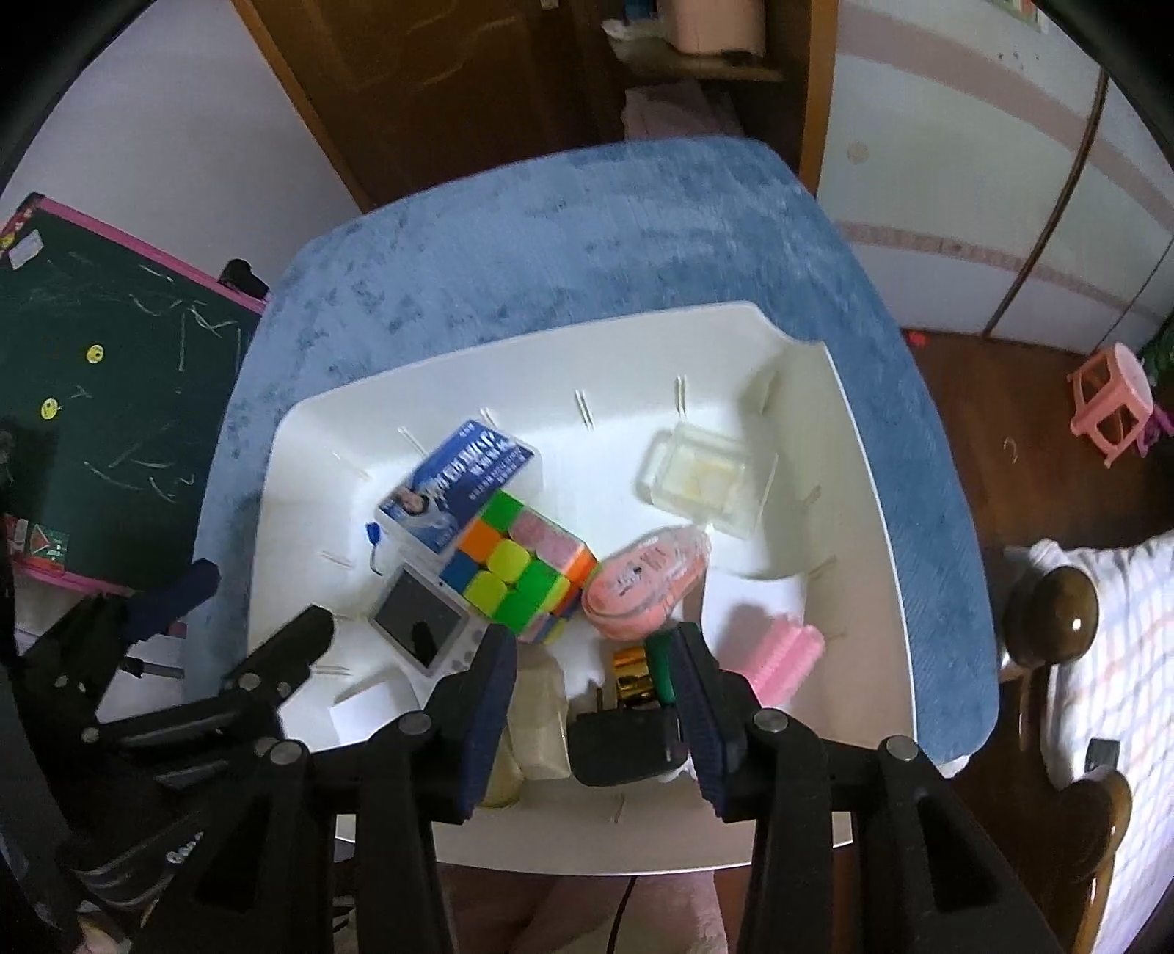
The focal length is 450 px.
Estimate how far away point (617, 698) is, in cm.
20.3
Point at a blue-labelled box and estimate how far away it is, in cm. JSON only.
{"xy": [459, 485], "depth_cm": 22.7}
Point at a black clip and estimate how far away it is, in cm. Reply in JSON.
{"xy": [624, 745], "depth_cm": 17.9}
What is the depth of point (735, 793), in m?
0.066
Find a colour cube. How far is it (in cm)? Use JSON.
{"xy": [525, 573], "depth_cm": 19.7}
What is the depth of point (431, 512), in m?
0.219
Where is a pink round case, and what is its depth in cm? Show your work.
Location: (646, 580)
Endpoints: (597, 629), (698, 528)
Size in pixels = √((698 − 597)² + (629 − 528)²) = 143 px
Actual size ≈ 7.1 cm
Distance = focal length × actual size ÷ size in pixels = 450 × 7.1 ÷ 143 = 22.3 cm
